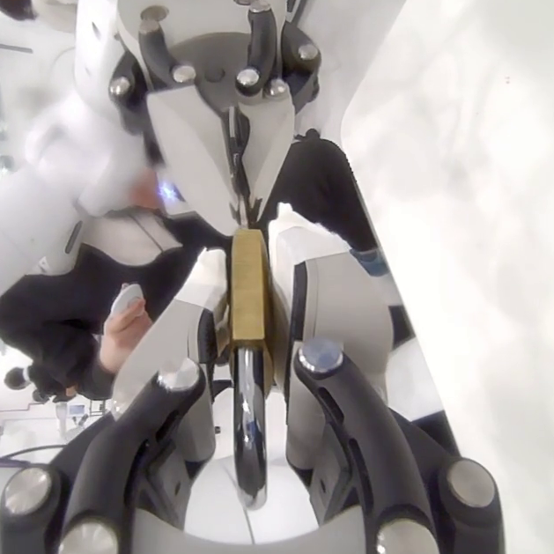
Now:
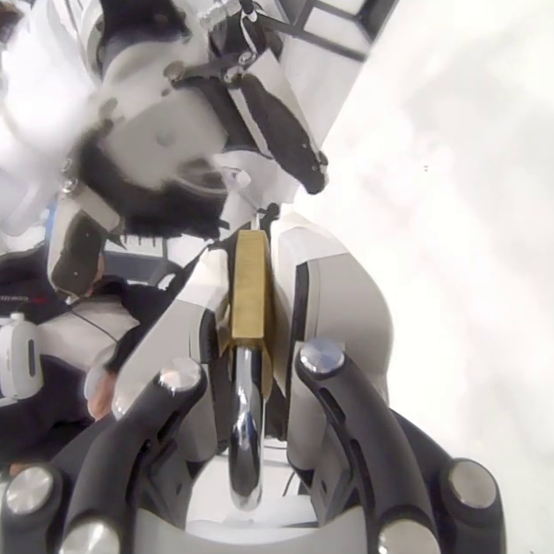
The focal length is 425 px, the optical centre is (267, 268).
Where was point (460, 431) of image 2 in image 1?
[532, 390]
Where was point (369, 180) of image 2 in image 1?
[432, 100]
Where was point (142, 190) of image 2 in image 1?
hidden
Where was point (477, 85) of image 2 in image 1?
out of view
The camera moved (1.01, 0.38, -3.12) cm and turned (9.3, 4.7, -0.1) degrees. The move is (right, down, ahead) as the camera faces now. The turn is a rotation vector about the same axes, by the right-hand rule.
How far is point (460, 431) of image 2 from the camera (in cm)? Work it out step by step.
In image 1: (532, 390)
Lens distortion: too large to triangulate
Depth ≈ 30.3 cm
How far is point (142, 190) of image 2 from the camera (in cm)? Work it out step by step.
In image 1: hidden, so can't triangulate
Depth ≈ 22.0 cm
